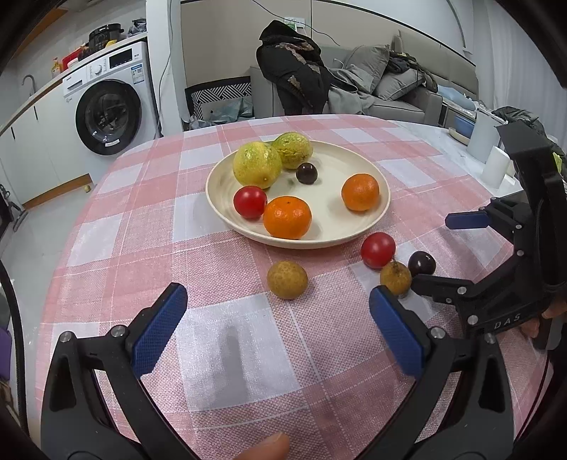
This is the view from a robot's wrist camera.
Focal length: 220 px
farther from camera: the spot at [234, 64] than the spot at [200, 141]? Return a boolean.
True
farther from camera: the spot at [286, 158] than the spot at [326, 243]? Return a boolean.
True
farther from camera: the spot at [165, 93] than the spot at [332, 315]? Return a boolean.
True
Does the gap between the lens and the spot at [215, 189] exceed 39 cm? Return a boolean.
False
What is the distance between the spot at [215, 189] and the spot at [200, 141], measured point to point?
21.1 cm
